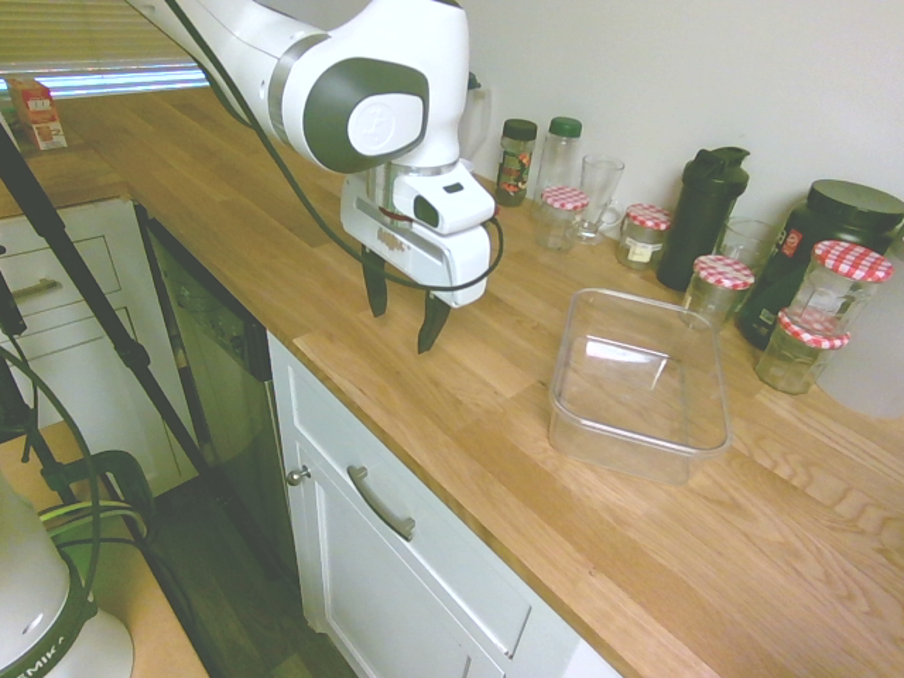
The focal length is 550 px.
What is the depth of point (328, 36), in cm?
41.5
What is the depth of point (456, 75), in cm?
46.1
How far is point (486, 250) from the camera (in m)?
0.528
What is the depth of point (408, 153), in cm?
45.0
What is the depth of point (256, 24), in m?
0.436
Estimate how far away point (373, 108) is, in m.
0.402
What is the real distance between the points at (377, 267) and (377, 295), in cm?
4.0
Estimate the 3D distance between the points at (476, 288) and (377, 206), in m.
0.141
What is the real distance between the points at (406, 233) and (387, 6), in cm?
20.3
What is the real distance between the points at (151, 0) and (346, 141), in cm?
15.4
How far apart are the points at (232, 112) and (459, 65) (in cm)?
19.8
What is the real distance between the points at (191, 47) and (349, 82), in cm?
13.3
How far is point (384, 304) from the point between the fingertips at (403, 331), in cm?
4.3
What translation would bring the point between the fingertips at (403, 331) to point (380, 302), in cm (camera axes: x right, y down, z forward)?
-2.8, -3.4, 0.7
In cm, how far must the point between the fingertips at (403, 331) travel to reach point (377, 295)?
5.2
